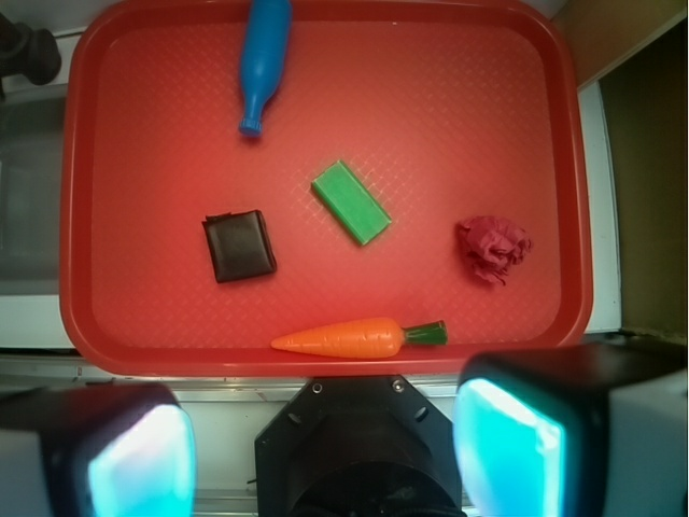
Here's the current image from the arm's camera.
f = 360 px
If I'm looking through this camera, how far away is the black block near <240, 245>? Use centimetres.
25.8 cm

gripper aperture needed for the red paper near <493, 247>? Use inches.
1.9 in

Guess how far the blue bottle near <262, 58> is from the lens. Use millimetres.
254 mm

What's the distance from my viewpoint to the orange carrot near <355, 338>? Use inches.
10.0 in

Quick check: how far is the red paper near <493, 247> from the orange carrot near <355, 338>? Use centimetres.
11.3 cm

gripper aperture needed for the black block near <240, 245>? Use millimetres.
44 mm

